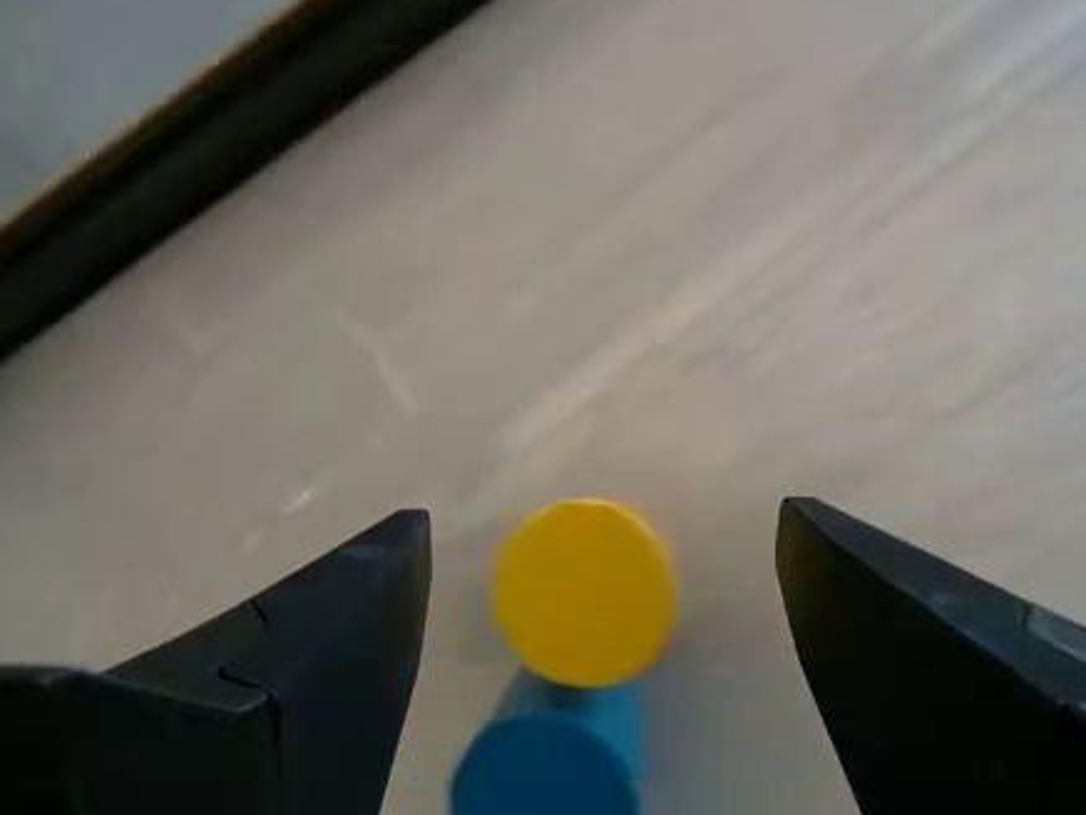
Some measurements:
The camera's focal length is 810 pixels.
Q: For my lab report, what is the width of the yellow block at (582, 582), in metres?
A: approx. 0.028 metres
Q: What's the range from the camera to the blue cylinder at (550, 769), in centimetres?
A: approx. 12.3 centimetres
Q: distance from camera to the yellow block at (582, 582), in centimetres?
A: approx. 12.4 centimetres
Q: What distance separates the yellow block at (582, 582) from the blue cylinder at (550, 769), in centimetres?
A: approx. 2.9 centimetres
